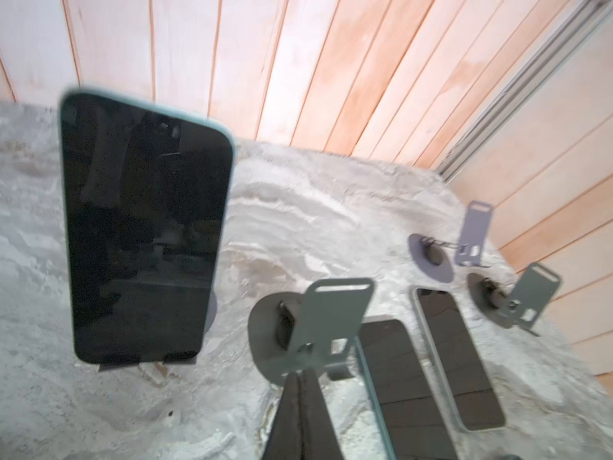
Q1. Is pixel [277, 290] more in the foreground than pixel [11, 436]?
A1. No

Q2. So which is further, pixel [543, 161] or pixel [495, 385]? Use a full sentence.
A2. Of pixel [543, 161] and pixel [495, 385], the one with the larger depth is pixel [543, 161].

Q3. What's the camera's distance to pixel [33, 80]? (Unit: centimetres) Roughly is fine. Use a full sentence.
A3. Measured from the camera, pixel [33, 80] is 29 cm away.

